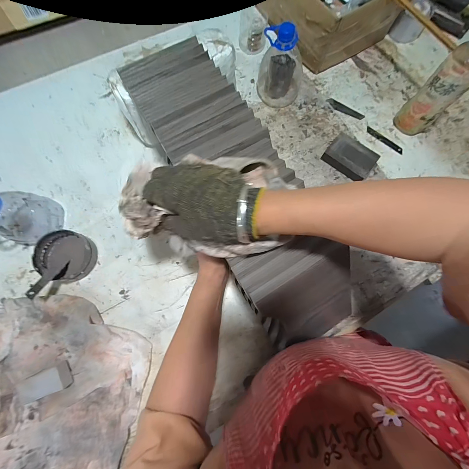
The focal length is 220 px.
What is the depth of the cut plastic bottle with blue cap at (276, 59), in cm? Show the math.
Edge pixels: (288, 21), (275, 108)
Actual size ≈ 18.9 cm
Size in pixels = √((288 - 275)² + (108 - 21)²) = 88 px
Distance from the camera = focal length · actual size / size in pixels = 220 · 18.9 / 88 = 47.2 cm
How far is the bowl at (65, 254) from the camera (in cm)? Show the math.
Edge pixels: (32, 257), (97, 256)
Actual size ≈ 12.1 cm
Size in pixels = √((97 - 32)² + (257 - 256)²) = 65 px
Distance from the camera = focal length · actual size / size in pixels = 220 · 12.1 / 65 = 41.0 cm
